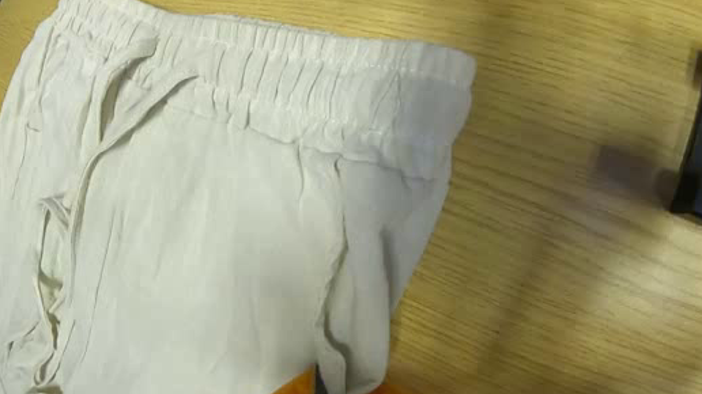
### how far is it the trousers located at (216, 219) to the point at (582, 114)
139 millimeters

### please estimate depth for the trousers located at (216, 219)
168 millimeters

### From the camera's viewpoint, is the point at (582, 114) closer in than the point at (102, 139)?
Yes

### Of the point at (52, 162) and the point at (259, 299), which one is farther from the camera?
The point at (52, 162)

